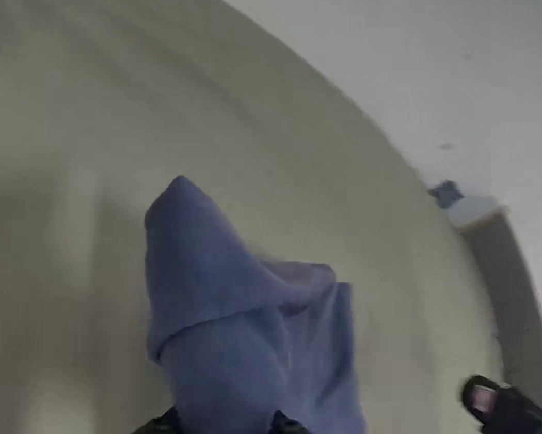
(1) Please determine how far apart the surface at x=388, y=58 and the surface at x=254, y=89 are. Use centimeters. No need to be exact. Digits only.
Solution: 73
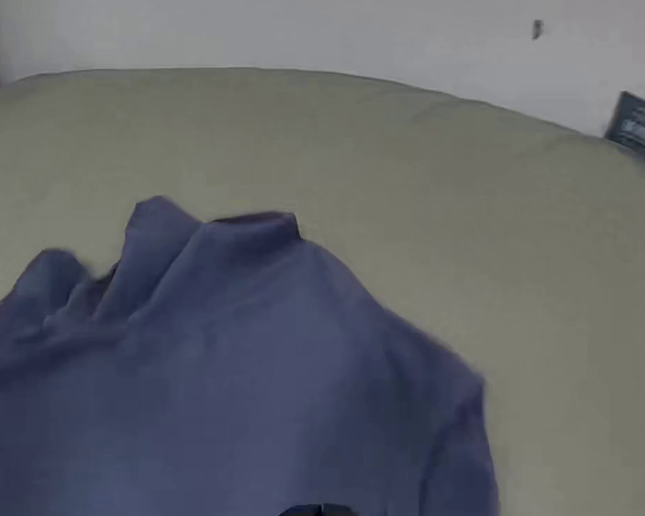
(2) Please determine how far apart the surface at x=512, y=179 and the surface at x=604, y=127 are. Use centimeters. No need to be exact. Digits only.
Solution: 51
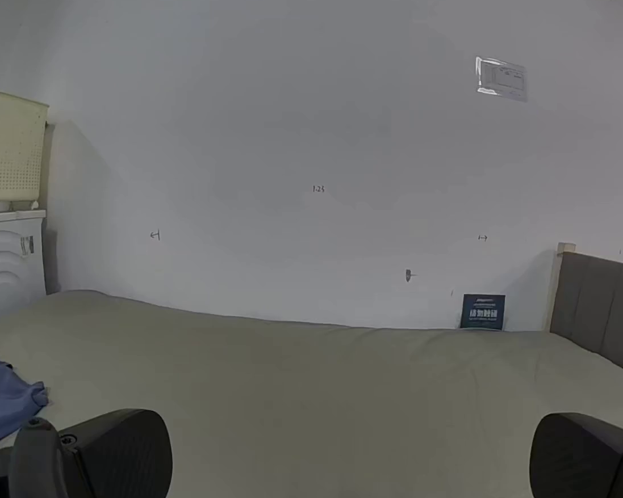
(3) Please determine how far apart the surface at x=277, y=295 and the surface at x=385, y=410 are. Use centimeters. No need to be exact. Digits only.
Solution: 66
